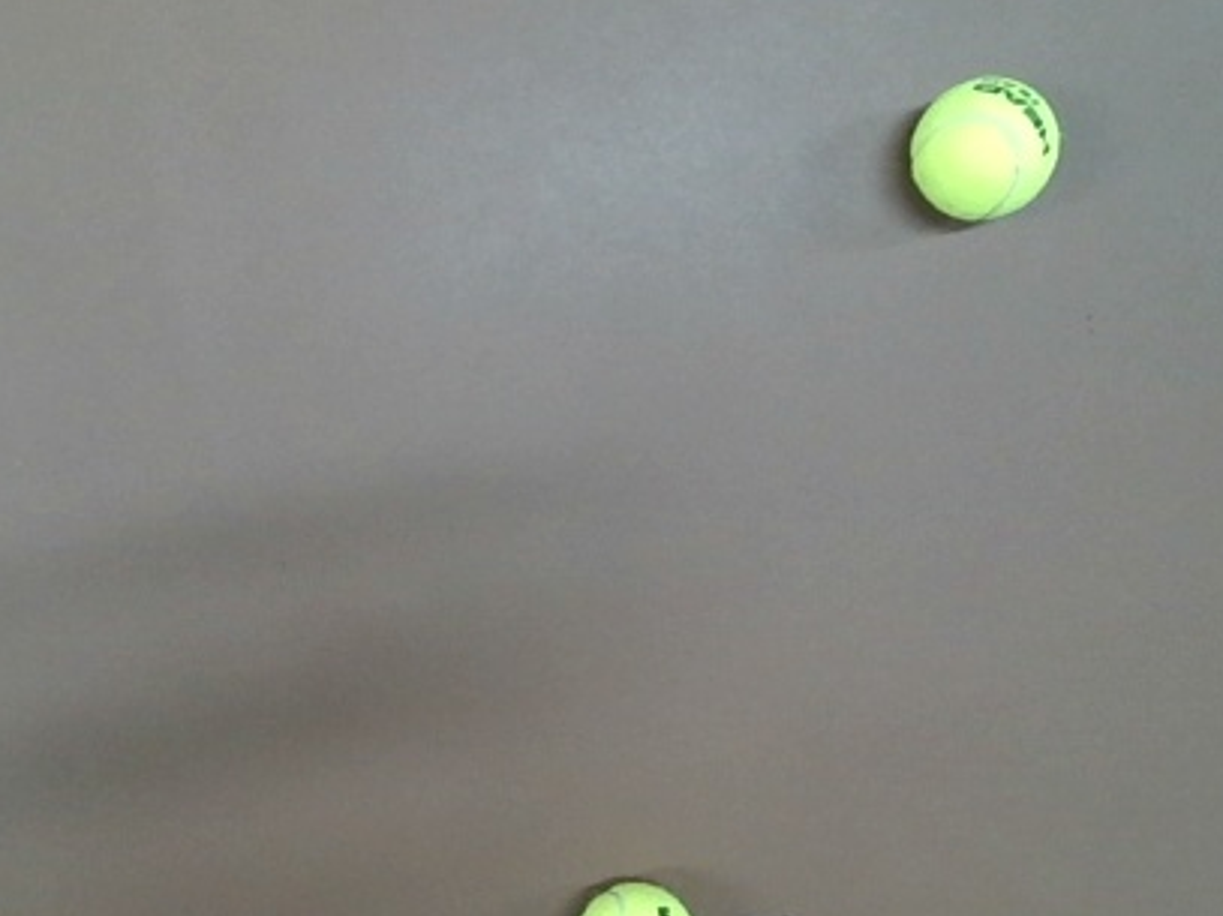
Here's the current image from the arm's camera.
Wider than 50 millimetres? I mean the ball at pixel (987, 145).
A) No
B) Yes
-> B) Yes
